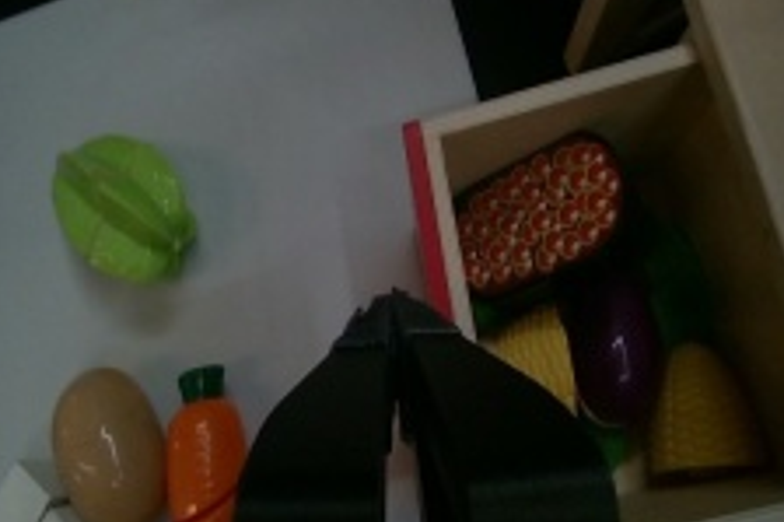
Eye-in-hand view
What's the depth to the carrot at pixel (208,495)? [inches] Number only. 8.9
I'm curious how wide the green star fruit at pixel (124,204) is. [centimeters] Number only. 5.5
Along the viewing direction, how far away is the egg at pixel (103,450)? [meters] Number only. 0.227
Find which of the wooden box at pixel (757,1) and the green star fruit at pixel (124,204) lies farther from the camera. green star fruit
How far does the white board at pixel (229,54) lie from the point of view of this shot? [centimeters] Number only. 30.4
